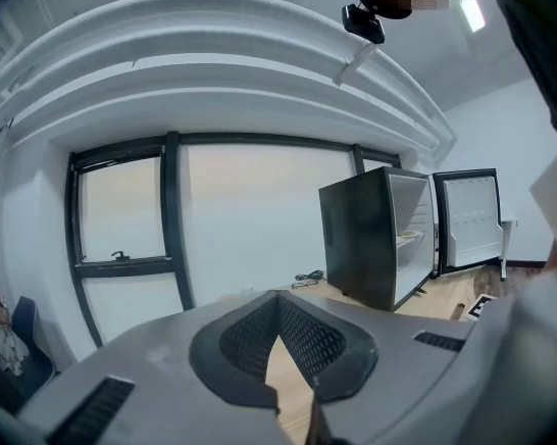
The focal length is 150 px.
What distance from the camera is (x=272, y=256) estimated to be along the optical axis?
1128 millimetres

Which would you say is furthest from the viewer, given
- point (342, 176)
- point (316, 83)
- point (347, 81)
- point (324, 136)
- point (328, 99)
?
point (342, 176)

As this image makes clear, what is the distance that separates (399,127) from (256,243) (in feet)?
6.61

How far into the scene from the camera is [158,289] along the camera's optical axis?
32.29 inches

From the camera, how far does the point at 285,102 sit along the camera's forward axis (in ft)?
2.89

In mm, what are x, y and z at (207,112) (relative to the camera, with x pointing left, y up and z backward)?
(429, 667, -760)

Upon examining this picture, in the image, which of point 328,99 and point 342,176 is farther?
point 342,176

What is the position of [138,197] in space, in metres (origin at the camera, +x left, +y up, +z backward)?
(0.928, 0.158, -0.797)

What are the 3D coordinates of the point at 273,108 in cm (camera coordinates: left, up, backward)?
(2.6, 73.7, -85.6)

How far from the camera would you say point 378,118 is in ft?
4.05

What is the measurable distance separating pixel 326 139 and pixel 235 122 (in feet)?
2.77

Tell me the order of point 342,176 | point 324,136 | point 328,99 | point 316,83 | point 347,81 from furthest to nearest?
point 342,176 → point 324,136 → point 328,99 → point 316,83 → point 347,81

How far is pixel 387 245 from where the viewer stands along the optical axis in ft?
1.34

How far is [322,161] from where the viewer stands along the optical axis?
1322 mm

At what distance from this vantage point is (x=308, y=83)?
2.740 feet

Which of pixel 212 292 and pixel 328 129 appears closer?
pixel 212 292

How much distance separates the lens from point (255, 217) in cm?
109.6

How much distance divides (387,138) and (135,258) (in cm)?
242.3

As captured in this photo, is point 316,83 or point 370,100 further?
point 370,100

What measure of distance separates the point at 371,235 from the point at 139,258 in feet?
4.22

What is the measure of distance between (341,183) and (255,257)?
0.78 meters

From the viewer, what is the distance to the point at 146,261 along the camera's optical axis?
2.612 feet

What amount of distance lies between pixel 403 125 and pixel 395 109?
1.055ft
